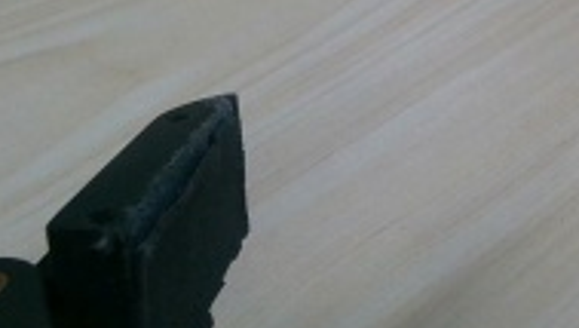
**Seen from the camera, which is farther off, the surface at (485, 142) or the surface at (117, 176)?**
Looks like the surface at (485, 142).

**Estimate how far the surface at (136, 38) lies from the surface at (117, 176) in the physical scene. Give it in centimetres.**
About 12.9 cm, straight-line.

**please estimate depth for the surface at (185, 173)
Give it in centimetres.**
The camera is 8.4 cm from the surface at (185, 173).

**Which one is closer to the lens, the surface at (7, 283) or the surface at (136, 38), in this image?**
The surface at (7, 283).

